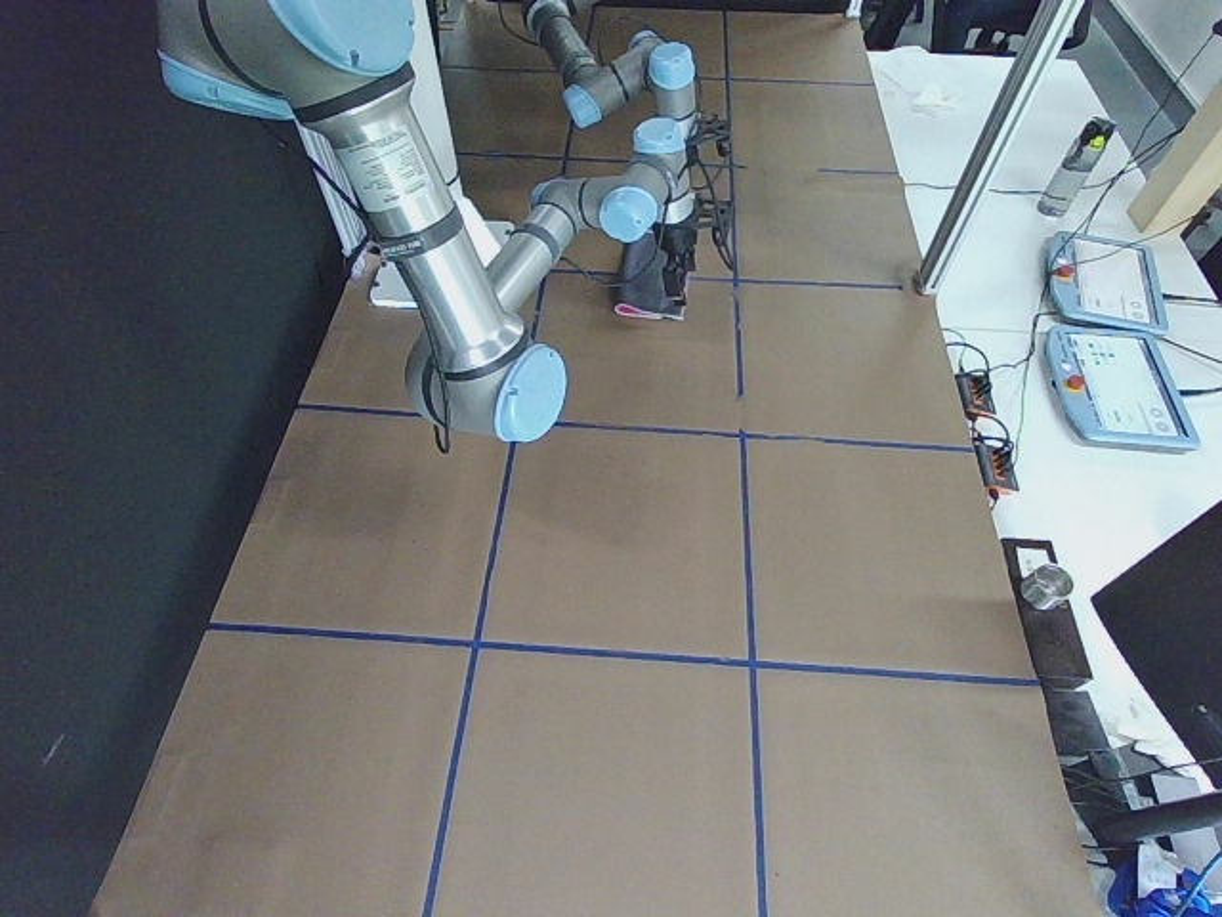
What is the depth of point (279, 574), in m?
1.09
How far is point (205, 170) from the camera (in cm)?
106.1
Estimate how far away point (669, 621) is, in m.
1.05
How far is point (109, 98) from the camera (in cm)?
84.4
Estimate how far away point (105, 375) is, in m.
0.90
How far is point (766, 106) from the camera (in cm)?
186.6
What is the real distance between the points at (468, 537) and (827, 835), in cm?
65.3
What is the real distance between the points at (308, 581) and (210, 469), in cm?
27.6
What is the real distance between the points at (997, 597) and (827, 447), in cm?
34.6
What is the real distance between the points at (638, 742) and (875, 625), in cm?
39.1
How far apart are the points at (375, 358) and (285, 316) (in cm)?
21.8
